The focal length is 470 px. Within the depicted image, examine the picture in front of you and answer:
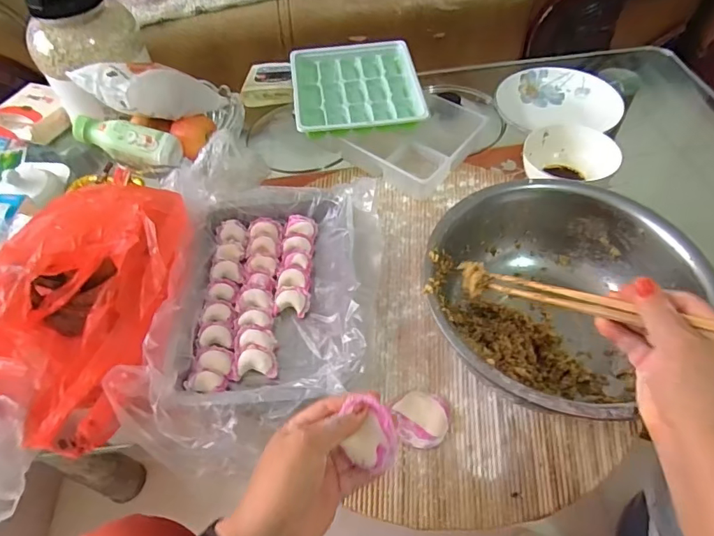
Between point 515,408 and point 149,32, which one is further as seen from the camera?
point 149,32

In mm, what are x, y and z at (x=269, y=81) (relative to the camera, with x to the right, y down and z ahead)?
(-165, -348, 882)

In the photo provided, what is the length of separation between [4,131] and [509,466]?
968mm

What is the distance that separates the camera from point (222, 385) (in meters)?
0.51

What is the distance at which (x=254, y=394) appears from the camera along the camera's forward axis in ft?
1.57

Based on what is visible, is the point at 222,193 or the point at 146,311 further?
the point at 222,193

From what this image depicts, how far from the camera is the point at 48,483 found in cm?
81.9

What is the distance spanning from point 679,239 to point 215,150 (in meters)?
0.58

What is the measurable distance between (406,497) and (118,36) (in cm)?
76.8

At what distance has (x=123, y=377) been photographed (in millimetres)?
463

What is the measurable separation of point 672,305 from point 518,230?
0.25 meters

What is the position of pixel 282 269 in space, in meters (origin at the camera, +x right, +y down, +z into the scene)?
(-0.098, 0.002, 0.615)

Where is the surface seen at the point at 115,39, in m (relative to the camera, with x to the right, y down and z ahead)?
(-0.375, -0.355, 0.725)

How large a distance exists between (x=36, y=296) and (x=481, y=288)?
0.49 metres

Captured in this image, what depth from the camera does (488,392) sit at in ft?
1.72

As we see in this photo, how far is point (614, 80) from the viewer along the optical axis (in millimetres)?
877

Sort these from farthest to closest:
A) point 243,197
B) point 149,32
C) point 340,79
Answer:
point 149,32
point 340,79
point 243,197

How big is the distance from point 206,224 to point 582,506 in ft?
2.53

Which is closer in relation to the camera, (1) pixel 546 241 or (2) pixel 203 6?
(1) pixel 546 241

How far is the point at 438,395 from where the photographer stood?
1.714 feet

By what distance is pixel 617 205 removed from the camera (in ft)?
1.76

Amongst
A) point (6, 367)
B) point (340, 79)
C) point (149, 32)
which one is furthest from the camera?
point (149, 32)

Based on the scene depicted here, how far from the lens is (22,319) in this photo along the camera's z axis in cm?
48.4
